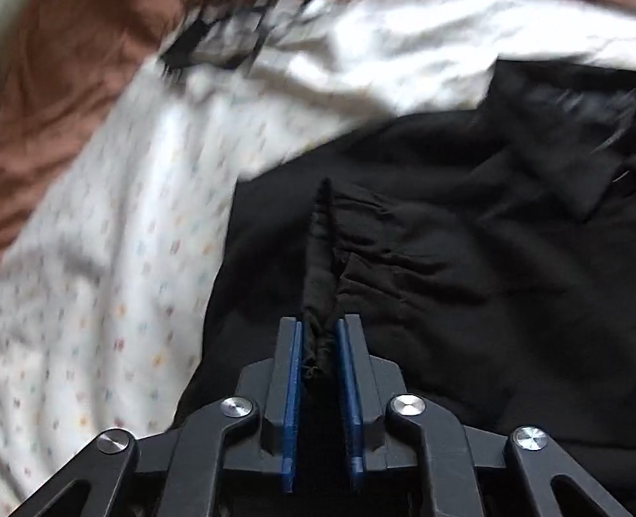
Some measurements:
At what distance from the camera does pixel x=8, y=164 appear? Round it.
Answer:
around 44 centimeters
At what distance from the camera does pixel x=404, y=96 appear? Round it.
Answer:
around 32 centimeters
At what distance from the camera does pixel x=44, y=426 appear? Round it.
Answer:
around 23 centimeters
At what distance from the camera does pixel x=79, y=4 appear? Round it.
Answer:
around 51 centimeters
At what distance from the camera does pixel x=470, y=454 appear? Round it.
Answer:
around 6 centimeters
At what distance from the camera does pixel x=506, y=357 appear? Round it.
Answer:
around 17 centimeters
